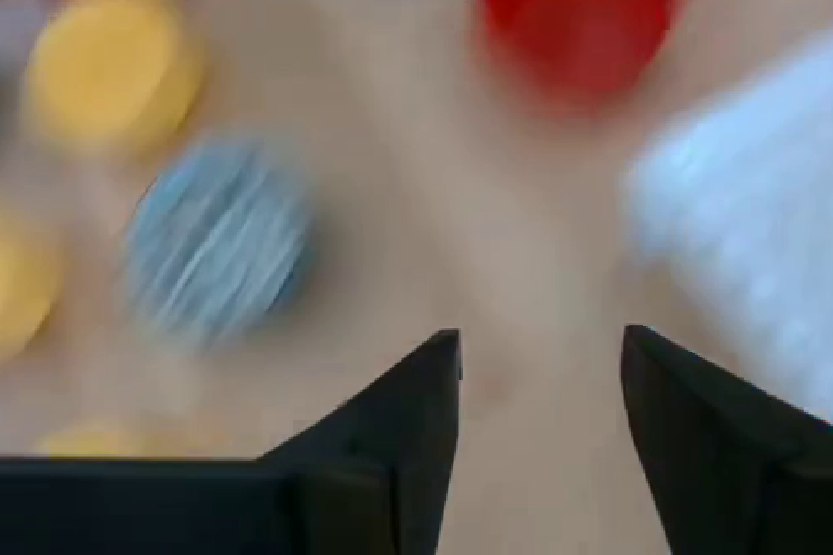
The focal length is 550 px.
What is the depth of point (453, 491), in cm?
31.8
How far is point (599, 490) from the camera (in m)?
0.30
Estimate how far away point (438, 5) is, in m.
0.37
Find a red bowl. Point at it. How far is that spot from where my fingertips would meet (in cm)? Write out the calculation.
Where the fingertips would meet: at (536, 348), depth: about 10.9 cm
Red bowl: at (579, 5), depth: about 34.7 cm
Forward = object depth - fingertip depth = 34.7 - 10.9 = 23.8 cm
Right of the fingertips: about 5.1 cm
Down from the fingertips: about -17.8 cm
Straight-line distance = sqrt(forward^2 + right^2 + down^2) = sqrt(23.8^2 + 5.1^2 + (-17.8)^2) = 30.2 cm
